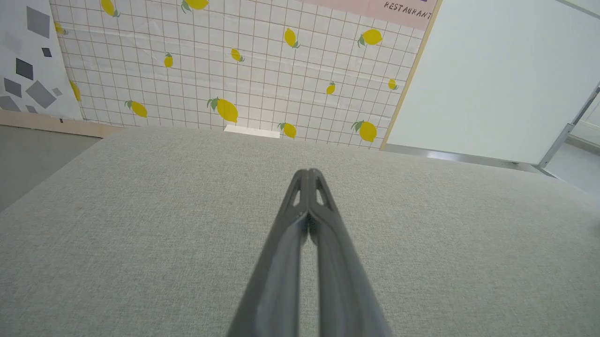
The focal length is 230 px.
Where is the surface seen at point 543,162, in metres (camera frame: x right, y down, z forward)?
(1.526, 0.015, 1.349)

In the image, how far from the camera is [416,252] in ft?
0.818

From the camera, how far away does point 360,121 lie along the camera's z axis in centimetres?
95.7

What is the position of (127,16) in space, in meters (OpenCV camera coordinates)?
(-0.557, -0.468, 0.717)

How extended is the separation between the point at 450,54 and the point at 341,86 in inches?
21.83

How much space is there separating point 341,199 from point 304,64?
26.09 inches

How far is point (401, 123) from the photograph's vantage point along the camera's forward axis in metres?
1.162

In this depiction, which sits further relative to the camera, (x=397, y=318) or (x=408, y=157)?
(x=408, y=157)

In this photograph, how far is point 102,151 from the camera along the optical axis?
341 millimetres

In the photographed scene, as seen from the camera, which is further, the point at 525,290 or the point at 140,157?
the point at 140,157

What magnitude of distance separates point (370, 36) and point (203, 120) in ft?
2.323

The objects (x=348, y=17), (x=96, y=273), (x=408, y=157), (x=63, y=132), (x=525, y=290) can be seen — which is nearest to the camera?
(x=96, y=273)

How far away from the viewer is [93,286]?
0.564ft

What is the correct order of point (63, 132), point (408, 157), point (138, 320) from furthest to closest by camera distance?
1. point (63, 132)
2. point (408, 157)
3. point (138, 320)

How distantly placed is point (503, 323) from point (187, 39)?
3.214 feet

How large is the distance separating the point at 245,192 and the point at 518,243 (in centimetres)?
36.3

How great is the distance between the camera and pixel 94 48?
762 mm

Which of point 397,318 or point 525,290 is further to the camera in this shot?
point 525,290

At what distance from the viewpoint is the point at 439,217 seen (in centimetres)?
30.5

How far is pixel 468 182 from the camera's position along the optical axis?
410 millimetres

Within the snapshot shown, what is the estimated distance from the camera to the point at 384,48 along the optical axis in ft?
2.665

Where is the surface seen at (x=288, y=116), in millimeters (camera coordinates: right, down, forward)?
(-43, -178, 934)

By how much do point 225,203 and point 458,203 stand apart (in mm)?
339
